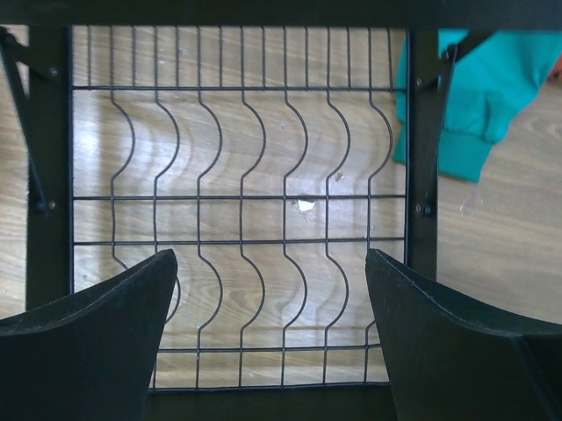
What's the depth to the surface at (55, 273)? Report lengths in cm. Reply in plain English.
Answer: About 26.2 centimetres from the camera.
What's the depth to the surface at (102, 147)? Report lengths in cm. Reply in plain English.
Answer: About 30.1 centimetres from the camera.
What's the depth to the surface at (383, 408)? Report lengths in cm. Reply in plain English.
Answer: About 26.9 centimetres from the camera.
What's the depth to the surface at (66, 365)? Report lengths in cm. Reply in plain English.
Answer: About 7.5 centimetres from the camera.
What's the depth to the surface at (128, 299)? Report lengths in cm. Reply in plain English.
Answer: About 10.4 centimetres from the camera.
